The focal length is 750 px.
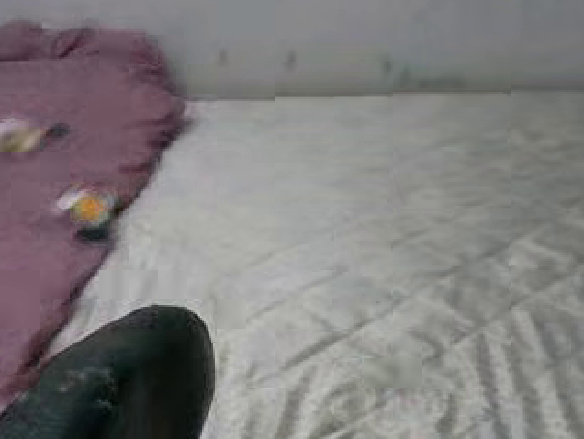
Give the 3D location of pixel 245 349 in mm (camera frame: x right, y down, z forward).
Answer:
(-47, 133, 763)

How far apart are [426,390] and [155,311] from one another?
0.613 metres

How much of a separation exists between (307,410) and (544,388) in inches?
8.67

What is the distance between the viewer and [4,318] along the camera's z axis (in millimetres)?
828

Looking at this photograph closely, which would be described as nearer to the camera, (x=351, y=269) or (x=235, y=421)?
(x=235, y=421)

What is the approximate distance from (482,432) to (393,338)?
6.19 inches

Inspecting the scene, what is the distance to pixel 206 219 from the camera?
3.374 feet

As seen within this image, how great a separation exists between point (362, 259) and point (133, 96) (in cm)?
58.1

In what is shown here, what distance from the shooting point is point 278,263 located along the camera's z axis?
908 mm

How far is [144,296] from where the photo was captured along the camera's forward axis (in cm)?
87.3

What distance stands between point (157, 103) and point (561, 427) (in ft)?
2.944

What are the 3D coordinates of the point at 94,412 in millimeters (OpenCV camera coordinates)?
(-18, 18, 71)

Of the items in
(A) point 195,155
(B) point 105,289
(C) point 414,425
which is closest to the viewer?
(C) point 414,425

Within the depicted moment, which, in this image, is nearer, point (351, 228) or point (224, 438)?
point (224, 438)

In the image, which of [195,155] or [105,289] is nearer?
[105,289]

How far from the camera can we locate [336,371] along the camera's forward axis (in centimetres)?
71.6

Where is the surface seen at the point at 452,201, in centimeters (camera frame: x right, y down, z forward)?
(21.8, -2.4, 101.0)

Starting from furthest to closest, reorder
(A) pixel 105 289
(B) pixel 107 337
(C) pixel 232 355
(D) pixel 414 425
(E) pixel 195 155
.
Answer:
(E) pixel 195 155
(A) pixel 105 289
(C) pixel 232 355
(D) pixel 414 425
(B) pixel 107 337

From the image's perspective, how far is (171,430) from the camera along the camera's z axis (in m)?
0.090

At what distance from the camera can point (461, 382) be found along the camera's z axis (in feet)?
2.233

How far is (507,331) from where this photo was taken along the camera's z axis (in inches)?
29.26

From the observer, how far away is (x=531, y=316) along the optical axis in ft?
2.499

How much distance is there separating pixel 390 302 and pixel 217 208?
1.095 ft
